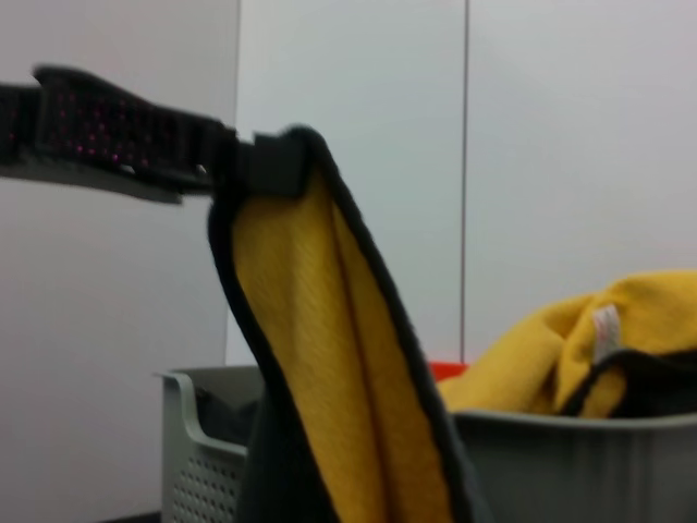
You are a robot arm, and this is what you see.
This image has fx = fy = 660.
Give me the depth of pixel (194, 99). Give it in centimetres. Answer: ~84.7 cm
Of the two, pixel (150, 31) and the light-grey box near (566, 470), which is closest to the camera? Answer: the light-grey box near (566, 470)
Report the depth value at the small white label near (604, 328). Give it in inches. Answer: ~15.1 in
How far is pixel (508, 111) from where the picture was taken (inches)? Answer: ~21.8 in
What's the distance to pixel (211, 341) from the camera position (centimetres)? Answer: ~85.7 cm
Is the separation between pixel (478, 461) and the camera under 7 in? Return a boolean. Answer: false
